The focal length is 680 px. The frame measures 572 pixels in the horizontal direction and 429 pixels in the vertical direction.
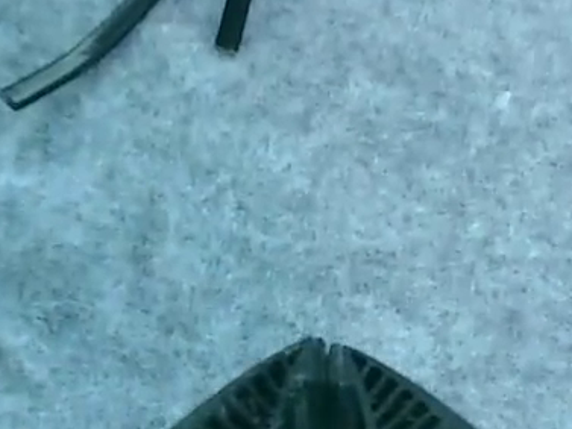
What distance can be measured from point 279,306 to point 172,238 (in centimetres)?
2.8

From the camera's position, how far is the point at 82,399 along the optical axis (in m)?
0.15

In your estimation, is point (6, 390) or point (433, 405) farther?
point (6, 390)

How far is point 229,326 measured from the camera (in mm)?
151

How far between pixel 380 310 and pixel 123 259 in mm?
57

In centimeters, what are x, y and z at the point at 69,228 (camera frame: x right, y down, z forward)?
(-4.6, 0.3, 15.7)

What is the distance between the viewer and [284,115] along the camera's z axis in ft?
0.52

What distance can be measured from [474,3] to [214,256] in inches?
3.37

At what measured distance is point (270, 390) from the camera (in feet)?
0.36

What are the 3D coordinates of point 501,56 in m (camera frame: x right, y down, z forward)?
(0.051, -0.038, 0.159)

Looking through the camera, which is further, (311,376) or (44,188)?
(44,188)

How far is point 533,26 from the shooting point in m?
0.16

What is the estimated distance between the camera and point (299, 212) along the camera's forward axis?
0.508 ft

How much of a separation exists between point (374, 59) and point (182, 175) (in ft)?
0.17

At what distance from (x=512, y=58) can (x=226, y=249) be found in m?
0.08

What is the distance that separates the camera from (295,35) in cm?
16.3

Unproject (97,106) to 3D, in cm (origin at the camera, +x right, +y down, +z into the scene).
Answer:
(-4.1, -2.4, 16.2)

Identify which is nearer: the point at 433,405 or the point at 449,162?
the point at 433,405

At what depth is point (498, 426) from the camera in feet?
0.47

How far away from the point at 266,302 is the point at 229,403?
1.82 inches

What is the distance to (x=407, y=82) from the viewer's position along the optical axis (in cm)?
15.9
